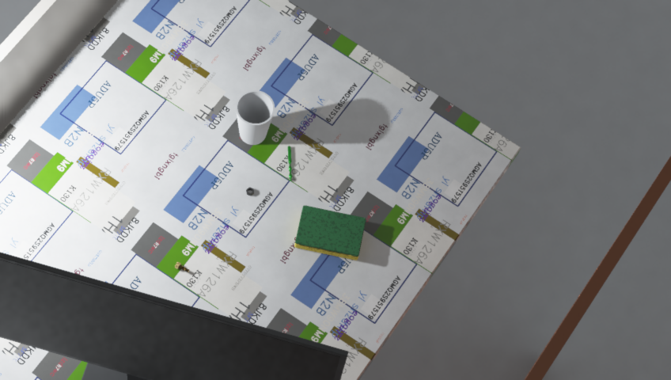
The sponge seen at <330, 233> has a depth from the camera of 9.0 ft.
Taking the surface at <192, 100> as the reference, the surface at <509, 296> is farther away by 2.6 ft.
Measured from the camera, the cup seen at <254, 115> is 9.2 ft away.
